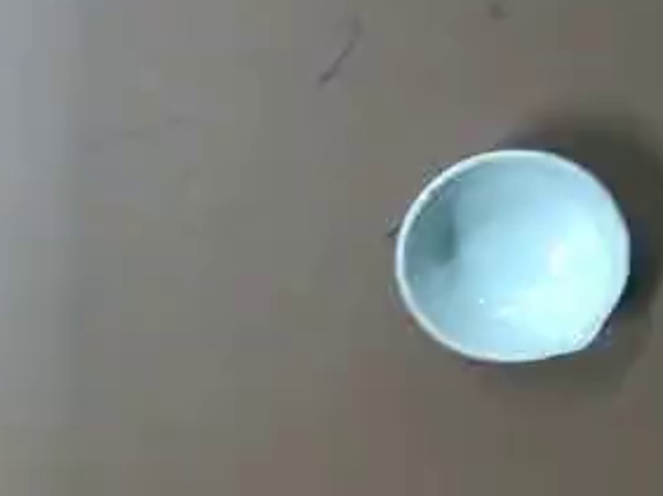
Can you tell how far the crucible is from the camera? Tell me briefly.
Approximately 28.2 centimeters.
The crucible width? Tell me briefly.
6.7 centimeters or so.
